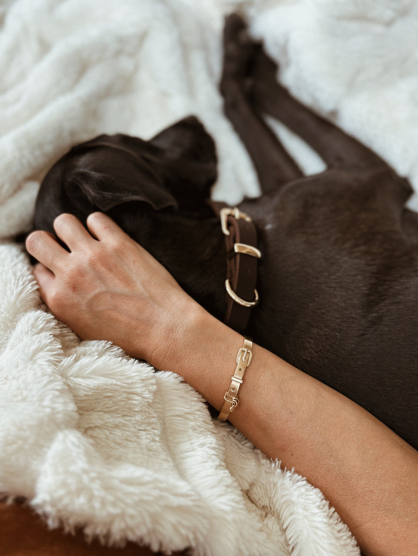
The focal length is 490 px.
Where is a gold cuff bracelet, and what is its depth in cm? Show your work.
Position in the image: (236, 379)
Edges: (223, 420), (250, 338)
Apparent size = sqrt((250 - 223)**2 + (420 - 338)**2) = 86 px
Real size ~ 5.7 cm
Depth = focal length * real size / apparent size = 490 * 5.7 / 86 = 32.5 cm
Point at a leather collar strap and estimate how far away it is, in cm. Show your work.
Position in the image: (238, 264)
Edges: (234, 207), (243, 330)
Apparent size = sqrt((243 - 234)**2 + (330 - 207)**2) = 123 px
Real size ~ 9.4 cm
Depth = focal length * real size / apparent size = 490 * 9.4 / 123 = 37.4 cm
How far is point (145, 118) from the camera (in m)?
0.506
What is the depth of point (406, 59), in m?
0.496
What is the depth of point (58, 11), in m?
0.491
